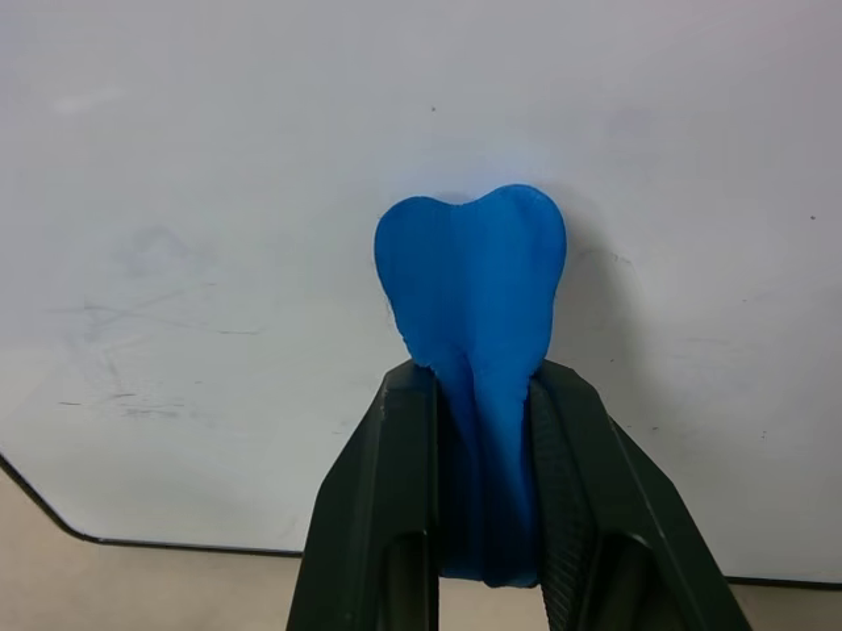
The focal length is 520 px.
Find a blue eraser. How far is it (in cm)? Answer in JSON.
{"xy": [469, 272], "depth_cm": 9.1}
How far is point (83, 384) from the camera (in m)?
0.142
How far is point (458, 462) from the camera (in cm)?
8.1
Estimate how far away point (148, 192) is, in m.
0.105
